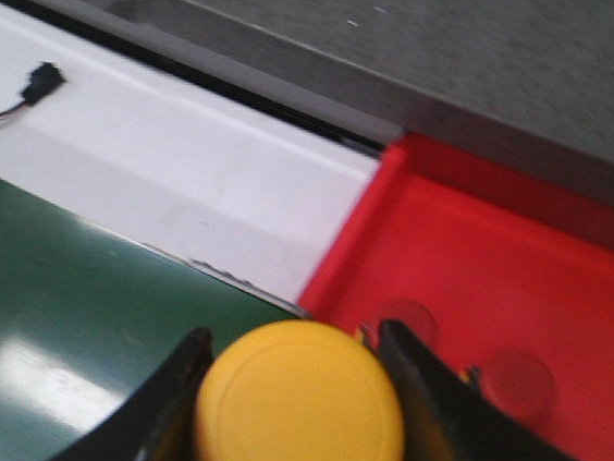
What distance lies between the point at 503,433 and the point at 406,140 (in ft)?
1.158

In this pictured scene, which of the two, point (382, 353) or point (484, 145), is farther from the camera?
point (484, 145)

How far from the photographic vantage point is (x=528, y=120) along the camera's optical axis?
346 mm

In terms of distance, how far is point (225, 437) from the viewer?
8.6cm

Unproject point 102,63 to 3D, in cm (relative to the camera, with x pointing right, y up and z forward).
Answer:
(-18.3, 15.0, 47.7)

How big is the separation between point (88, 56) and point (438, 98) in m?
0.319

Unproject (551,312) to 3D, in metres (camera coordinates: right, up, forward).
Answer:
(0.170, -0.057, 0.383)

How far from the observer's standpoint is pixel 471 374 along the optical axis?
0.316 meters

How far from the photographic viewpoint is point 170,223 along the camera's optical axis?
0.400 m

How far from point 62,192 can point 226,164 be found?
127 mm

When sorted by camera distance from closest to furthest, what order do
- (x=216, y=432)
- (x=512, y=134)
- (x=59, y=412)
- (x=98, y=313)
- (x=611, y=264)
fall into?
(x=216, y=432) < (x=59, y=412) < (x=98, y=313) < (x=512, y=134) < (x=611, y=264)

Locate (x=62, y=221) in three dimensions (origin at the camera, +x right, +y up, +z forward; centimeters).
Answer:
(-14.5, 0.5, 31.6)

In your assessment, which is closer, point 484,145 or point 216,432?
point 216,432

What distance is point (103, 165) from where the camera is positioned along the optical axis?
16.64 inches

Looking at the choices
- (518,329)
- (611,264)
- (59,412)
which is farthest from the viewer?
(611,264)

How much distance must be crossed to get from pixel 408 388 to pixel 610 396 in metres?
0.330

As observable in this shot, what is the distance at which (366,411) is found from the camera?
0.090 metres

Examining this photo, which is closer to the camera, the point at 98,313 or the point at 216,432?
the point at 216,432

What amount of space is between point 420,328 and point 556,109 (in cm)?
17.6

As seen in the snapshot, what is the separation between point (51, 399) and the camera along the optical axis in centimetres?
26.7

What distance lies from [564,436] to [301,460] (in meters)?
0.316

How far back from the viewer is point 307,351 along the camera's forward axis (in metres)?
0.094

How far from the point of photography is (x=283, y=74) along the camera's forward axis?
401mm
